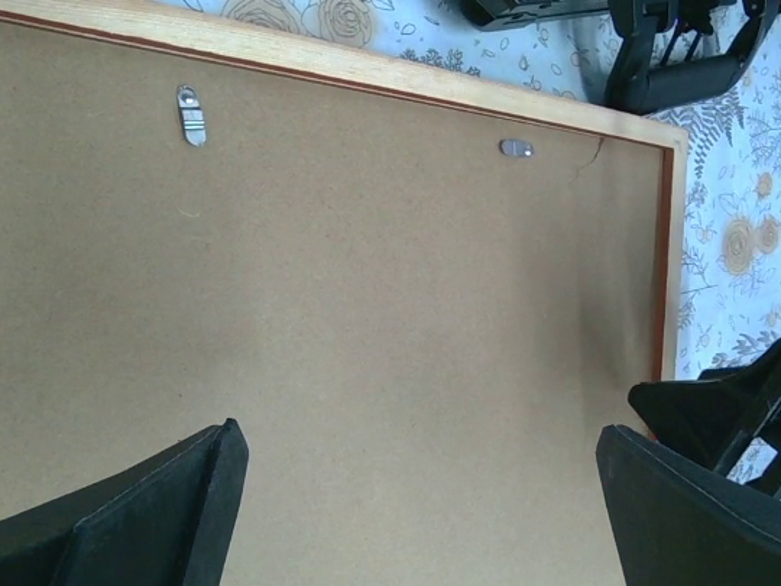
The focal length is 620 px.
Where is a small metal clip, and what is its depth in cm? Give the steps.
Pixel: (185, 97)
Endpoints: (186, 86), (198, 147)
Span in the image = sqrt((198 - 186)^2 + (147 - 86)^2) = 62 px
Real span ≈ 2.4 cm
Depth = focal length * real span / span in the image = 620 * 2.4 / 62 = 24.0 cm
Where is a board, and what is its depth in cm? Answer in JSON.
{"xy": [352, 282], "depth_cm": 29.0}
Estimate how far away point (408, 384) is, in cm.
31.0
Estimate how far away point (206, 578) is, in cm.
12.3
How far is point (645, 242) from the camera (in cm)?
39.6
